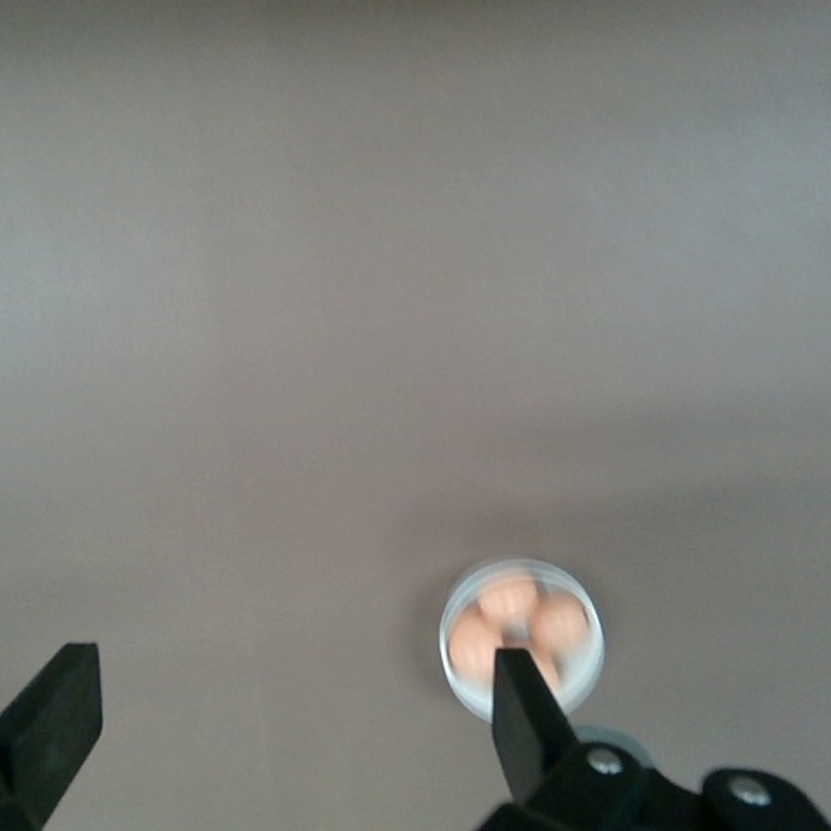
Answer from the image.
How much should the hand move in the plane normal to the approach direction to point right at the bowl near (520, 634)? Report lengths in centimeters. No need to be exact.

14 centimeters to the right / 14 centimeters down

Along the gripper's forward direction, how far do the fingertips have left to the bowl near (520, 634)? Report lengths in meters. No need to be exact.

about 0.31 meters

